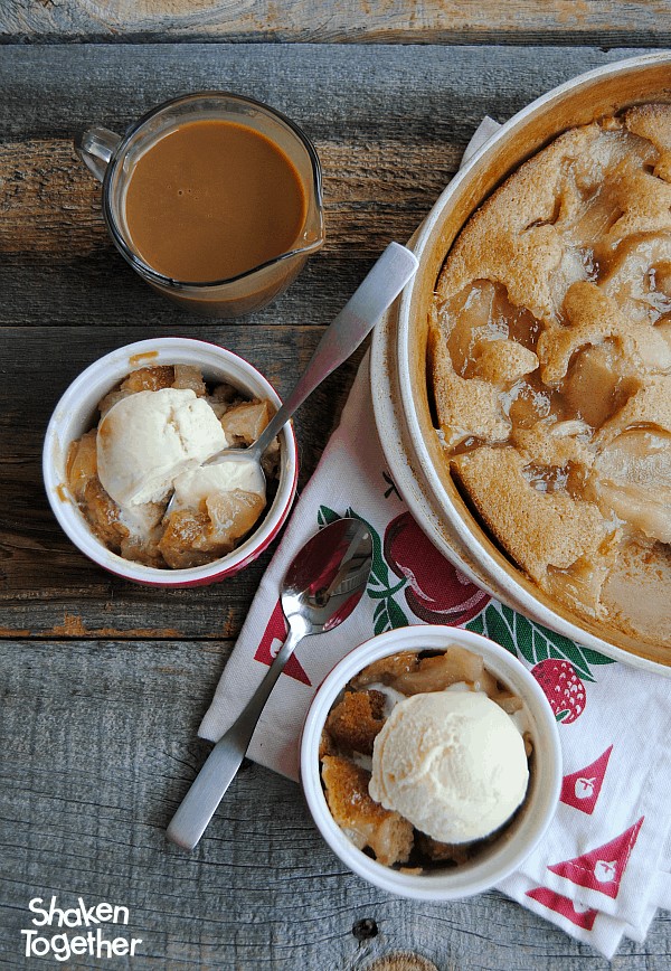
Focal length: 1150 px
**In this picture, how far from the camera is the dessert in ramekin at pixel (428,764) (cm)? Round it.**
42 centimetres

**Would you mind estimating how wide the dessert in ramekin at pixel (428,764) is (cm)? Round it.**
10 centimetres

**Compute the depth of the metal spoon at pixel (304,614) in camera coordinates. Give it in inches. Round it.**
19 inches

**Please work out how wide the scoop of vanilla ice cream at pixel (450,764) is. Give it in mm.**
58 millimetres

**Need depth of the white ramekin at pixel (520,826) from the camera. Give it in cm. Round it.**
43 centimetres

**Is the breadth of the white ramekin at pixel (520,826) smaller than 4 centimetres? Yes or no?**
No

